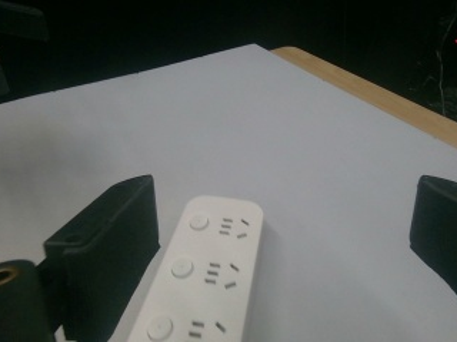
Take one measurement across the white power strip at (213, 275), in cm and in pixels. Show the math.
Real span ≈ 6.7 cm
Edges: (160, 266), (251, 283)
Span in pixels = √((251 - 160)² + (283 - 266)²) = 93 px
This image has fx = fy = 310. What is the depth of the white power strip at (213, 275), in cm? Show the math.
Depth = focal length × real span / span in pixels = 310 × 6.7 / 93 = 22.3 cm
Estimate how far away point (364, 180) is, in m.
0.342
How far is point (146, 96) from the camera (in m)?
0.465
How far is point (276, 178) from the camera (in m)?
0.338
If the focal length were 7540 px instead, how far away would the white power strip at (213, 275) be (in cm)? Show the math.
Depth = focal length × real span / span in pixels = 7540 × 6.7 / 93 = 543.2 cm
